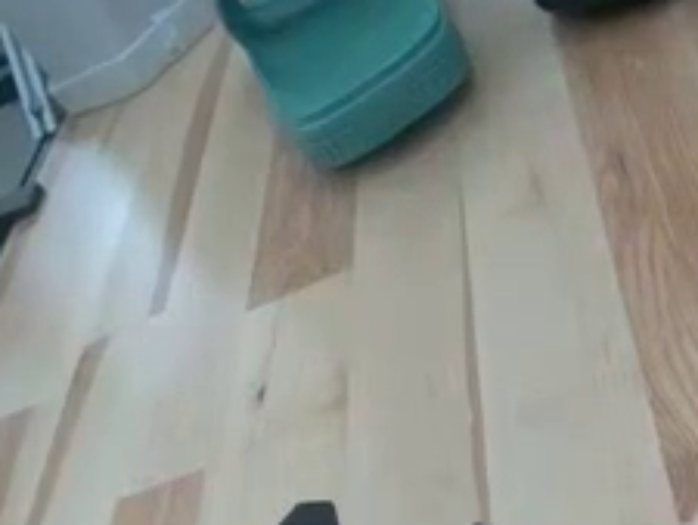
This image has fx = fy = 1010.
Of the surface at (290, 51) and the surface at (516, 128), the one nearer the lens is the surface at (516, 128).
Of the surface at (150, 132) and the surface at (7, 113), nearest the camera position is the surface at (150, 132).
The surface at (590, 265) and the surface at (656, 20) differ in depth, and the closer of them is the surface at (590, 265).
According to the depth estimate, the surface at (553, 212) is 32.7 cm from the camera.
